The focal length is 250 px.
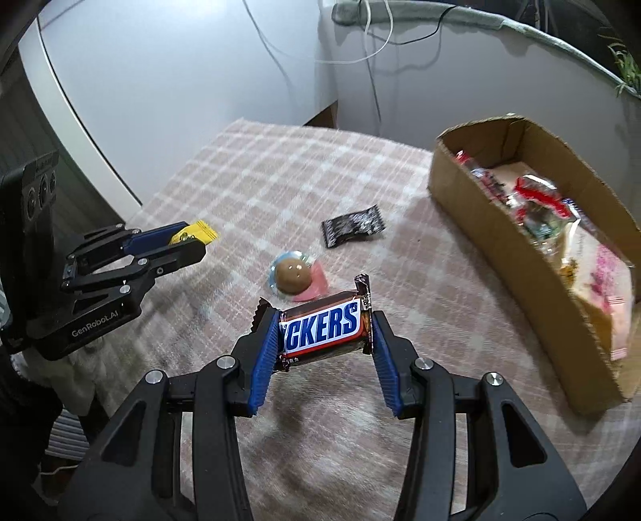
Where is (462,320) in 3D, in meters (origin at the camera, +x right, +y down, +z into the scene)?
(0.099, 0.047, 0.150)

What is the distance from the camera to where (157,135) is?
30.3cm

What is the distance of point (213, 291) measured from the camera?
0.200 m

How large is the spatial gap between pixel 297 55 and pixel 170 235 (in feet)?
1.798

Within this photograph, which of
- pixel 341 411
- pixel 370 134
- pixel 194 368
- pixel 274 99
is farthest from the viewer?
pixel 370 134

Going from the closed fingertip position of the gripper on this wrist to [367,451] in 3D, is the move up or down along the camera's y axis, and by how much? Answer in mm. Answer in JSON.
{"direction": "down", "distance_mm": 85}

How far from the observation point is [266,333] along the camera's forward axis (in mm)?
97

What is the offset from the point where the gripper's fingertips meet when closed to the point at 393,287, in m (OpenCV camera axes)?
(0.051, -0.011, 0.046)

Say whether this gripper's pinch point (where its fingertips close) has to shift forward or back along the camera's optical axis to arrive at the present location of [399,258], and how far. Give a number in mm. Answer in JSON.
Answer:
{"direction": "forward", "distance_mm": 58}

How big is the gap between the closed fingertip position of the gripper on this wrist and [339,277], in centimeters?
6.3

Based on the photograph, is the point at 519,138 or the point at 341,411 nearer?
the point at 341,411

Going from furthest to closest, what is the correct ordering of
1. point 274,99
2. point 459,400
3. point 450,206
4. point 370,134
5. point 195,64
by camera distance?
point 370,134
point 274,99
point 195,64
point 450,206
point 459,400

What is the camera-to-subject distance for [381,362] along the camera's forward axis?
0.091 meters

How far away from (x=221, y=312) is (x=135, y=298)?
0.085m

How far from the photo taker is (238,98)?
15.78 inches

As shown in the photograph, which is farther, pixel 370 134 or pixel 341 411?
pixel 370 134

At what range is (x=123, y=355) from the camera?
175 millimetres

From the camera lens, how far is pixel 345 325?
0.110 meters

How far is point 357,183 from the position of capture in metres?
0.241

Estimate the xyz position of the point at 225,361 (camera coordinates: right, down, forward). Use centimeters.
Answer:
(-3.4, 3.8, 7.6)

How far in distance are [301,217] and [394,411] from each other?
18.9 cm

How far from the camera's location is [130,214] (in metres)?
0.311

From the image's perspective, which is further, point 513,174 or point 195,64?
point 195,64

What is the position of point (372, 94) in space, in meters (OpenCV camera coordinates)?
(0.146, -0.453, 0.592)

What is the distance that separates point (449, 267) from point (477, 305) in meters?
0.038

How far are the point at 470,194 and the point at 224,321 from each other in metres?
0.208

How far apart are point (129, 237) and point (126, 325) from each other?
0.110 meters
